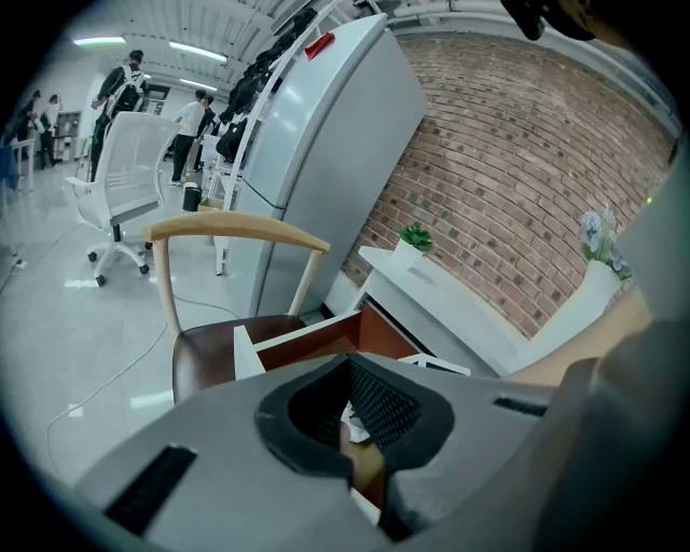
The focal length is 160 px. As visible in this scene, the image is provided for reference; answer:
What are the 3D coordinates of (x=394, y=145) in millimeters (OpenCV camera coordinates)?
(232, -634, 656)

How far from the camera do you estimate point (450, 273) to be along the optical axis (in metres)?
0.705

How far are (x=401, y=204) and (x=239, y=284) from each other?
3.158 ft

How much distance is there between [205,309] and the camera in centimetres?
74.2

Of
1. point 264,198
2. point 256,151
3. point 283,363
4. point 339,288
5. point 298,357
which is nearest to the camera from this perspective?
point 283,363

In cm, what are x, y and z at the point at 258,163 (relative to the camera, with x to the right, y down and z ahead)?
(-38.6, -48.8, 58.1)

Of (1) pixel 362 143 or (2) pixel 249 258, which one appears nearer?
(1) pixel 362 143

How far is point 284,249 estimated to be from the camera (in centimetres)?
64.1

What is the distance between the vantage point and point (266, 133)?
54.4cm

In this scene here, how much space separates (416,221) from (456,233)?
0.210 metres

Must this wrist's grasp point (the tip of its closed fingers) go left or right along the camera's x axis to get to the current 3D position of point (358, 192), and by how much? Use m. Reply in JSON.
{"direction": "right", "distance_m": 0.049}

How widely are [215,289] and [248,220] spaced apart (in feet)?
2.885

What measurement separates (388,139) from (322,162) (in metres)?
0.375

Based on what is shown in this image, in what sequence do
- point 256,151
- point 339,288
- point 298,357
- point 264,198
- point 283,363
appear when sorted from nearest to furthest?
point 283,363 < point 298,357 < point 264,198 < point 256,151 < point 339,288

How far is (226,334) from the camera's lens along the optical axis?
33.9 centimetres

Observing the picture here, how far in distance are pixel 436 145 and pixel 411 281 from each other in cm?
88.6

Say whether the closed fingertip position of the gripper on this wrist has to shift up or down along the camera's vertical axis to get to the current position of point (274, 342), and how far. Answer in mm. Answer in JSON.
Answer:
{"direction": "down", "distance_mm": 52}

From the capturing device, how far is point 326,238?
0.782 m

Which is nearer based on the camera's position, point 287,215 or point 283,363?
point 283,363

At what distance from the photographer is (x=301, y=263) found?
2.508ft

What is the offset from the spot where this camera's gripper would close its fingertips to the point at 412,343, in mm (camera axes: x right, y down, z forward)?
(133, 95, 211)

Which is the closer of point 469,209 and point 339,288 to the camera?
point 469,209

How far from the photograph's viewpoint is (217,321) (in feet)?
2.405

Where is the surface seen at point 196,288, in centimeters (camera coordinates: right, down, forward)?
(-93.4, 8.7, 80.5)

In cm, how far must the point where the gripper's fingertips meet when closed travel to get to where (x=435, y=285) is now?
29.2

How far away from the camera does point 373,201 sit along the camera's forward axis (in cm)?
83.6

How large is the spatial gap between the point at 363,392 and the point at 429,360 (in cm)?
9.1
